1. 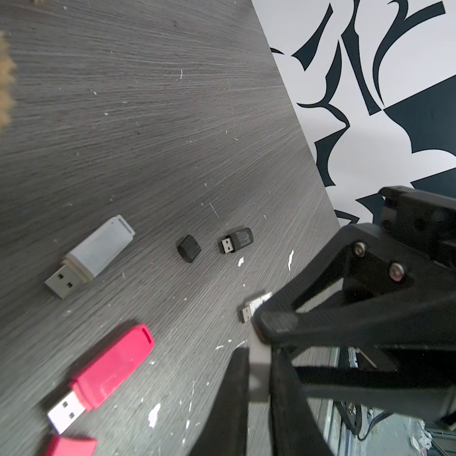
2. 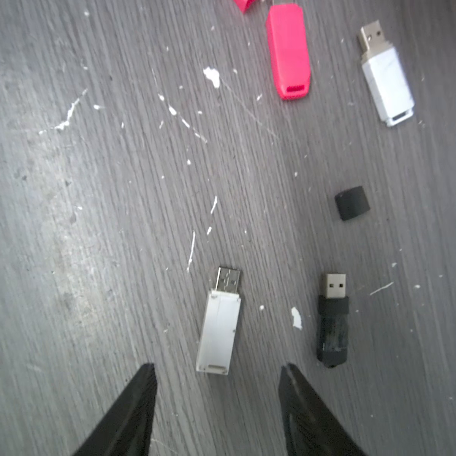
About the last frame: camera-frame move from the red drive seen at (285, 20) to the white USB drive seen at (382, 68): 2.2 inches to the right, 0.7 inches down and 0.4 inches forward
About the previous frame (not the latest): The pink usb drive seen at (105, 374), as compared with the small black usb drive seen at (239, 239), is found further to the left in the image.
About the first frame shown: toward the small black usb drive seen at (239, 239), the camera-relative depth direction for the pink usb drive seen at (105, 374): farther
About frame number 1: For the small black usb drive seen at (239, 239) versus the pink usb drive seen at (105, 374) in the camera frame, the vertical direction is up.
